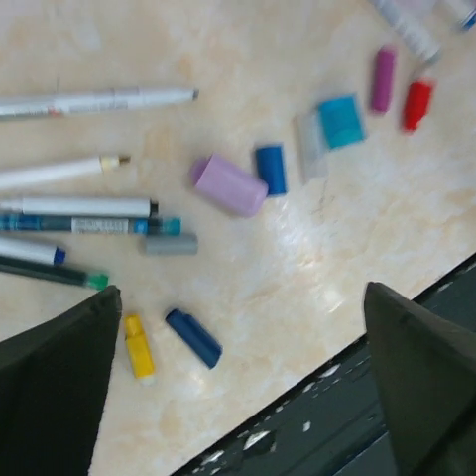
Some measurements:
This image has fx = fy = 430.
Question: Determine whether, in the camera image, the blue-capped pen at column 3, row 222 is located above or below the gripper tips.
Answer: Above

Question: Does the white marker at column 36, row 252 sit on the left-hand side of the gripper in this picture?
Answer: Yep

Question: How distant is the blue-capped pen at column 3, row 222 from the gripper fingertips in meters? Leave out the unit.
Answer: 0.149

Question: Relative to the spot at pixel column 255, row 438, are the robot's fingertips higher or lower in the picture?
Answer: Higher

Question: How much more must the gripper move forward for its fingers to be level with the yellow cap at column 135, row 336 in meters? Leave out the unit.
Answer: 0.032

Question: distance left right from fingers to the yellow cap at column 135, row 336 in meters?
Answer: 0.063 to the left

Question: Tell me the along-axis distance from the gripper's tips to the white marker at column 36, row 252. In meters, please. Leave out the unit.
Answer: 0.059

